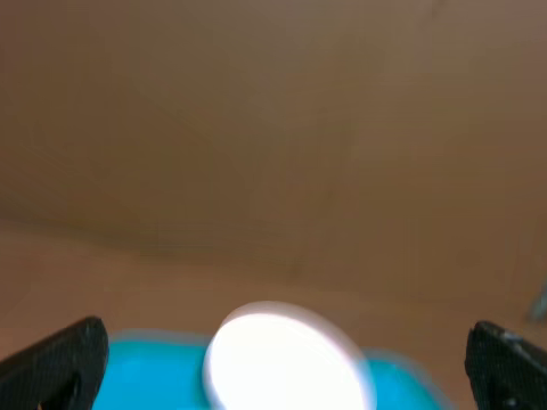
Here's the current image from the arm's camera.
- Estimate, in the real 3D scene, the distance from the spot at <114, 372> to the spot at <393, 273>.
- 0.561 m.
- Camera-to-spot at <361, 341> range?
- 0.588 m.
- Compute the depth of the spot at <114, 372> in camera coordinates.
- 0.374 m.
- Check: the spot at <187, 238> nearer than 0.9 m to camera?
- Yes.
